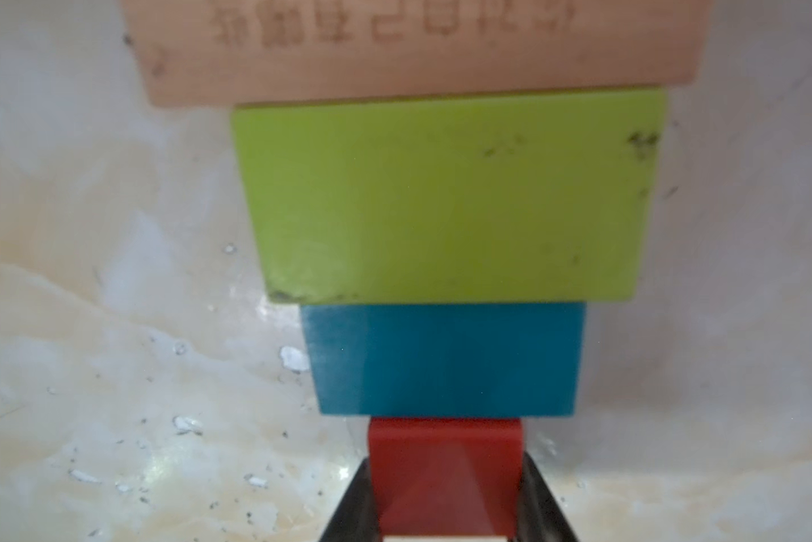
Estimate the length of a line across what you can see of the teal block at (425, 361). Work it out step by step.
True span ≈ 4.8 cm
Opposite edges: (311, 363), (579, 359)
Span in pixels = √((579 - 311)² + (363 - 359)²) = 268 px
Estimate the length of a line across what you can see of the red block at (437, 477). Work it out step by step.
True span ≈ 3.0 cm
Opposite edges: (372, 477), (520, 478)
Span in pixels = √((520 - 372)² + (478 - 477)²) = 148 px
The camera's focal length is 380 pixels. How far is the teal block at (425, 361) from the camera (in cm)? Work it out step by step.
Depth = focal length · true span / span in pixels = 380 · 4.8 / 268 = 6.8 cm
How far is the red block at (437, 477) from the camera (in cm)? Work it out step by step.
Depth = focal length · true span / span in pixels = 380 · 3.0 / 148 = 7.7 cm
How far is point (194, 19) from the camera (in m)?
0.050
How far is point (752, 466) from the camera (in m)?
0.093
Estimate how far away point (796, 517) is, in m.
0.098
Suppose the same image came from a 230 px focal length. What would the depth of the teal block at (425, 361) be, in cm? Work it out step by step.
Depth = focal length · true span / span in pixels = 230 · 4.8 / 268 = 4.1 cm
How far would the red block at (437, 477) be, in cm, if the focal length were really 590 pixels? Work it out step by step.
Depth = focal length · true span / span in pixels = 590 · 3.0 / 148 = 12.0 cm
